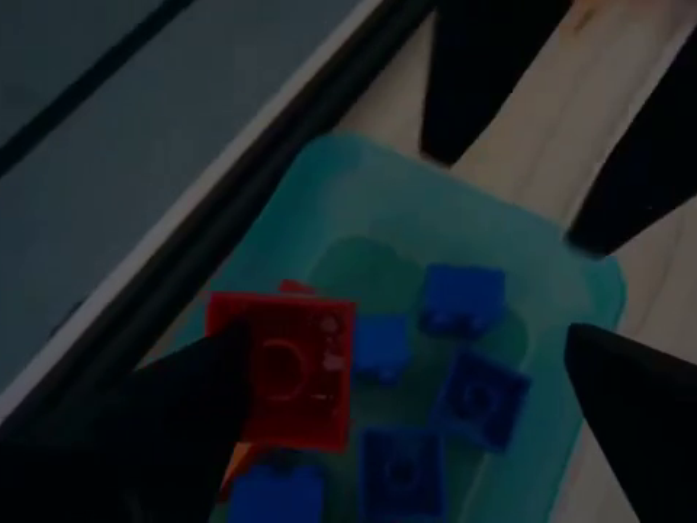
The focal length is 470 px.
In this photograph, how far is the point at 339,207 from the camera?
0.687ft

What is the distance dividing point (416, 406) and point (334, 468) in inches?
1.62

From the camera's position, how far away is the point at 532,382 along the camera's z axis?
0.198 meters

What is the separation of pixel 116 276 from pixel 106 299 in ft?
0.041

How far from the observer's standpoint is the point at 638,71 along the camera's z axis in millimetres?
267

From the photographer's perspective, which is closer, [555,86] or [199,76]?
[555,86]

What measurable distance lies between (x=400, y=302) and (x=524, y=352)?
0.193ft

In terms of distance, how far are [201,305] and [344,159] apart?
0.098m

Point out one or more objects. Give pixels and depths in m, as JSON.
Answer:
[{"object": "red block", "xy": [283, 368], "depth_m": 0.102}]

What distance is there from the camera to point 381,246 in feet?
0.701

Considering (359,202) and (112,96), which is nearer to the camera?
(359,202)

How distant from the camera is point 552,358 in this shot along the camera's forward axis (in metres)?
0.199

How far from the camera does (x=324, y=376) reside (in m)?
0.100

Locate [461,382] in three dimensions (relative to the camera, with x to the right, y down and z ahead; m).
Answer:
(0.045, 0.048, 0.184)

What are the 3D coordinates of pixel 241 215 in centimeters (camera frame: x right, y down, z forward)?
(-5.1, -2.2, 22.9)

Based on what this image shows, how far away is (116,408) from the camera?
6.6cm

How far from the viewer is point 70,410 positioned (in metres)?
0.067

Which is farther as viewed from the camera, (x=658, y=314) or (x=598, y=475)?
(x=658, y=314)
